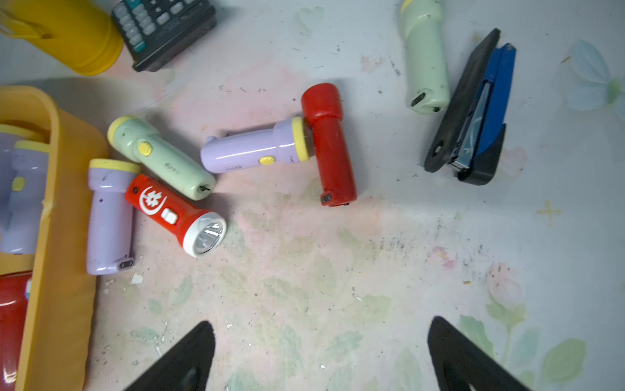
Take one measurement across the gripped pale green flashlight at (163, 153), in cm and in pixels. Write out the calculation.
Actual size ≈ 3.5 cm
Opposite edges: (152, 170), (170, 144)
Size in pixels = √((170 − 152)² + (170 − 144)²) = 32 px
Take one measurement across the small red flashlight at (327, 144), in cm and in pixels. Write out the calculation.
Actual size ≈ 12.4 cm
Opposite edges: (318, 84), (338, 205)
Size in pixels = √((338 − 318)² + (205 − 84)²) = 123 px
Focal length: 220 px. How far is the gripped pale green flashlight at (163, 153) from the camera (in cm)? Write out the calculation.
Distance from the camera = focal length × actual size / size in pixels = 220 × 3.5 / 32 = 24.1 cm
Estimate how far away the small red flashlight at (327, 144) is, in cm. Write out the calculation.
Distance from the camera = focal length × actual size / size in pixels = 220 × 12.4 / 123 = 22.2 cm
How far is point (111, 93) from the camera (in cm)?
30.7
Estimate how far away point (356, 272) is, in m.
0.252
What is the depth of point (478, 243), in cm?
24.5
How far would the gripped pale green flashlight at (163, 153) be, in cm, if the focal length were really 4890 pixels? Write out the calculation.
Distance from the camera = focal length × actual size / size in pixels = 4890 × 3.5 / 32 = 534.8 cm
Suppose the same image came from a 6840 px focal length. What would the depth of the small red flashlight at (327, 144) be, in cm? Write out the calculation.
Distance from the camera = focal length × actual size / size in pixels = 6840 × 12.4 / 123 = 689.6 cm
